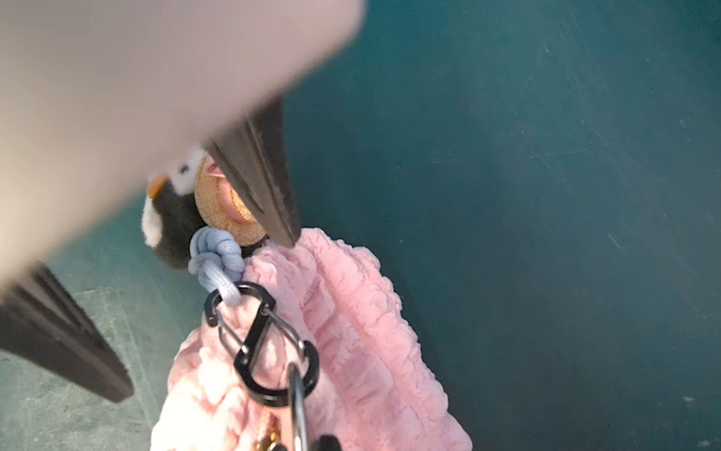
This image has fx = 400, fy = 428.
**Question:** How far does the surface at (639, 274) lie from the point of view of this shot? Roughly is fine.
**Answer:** 33 cm

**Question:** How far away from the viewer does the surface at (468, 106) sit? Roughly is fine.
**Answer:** 36 cm

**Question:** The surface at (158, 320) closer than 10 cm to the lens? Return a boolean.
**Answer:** false

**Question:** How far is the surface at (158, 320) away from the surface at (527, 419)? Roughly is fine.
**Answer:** 24 cm

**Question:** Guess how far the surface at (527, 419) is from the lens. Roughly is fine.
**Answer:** 27 cm

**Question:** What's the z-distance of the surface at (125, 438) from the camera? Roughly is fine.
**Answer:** 21 cm

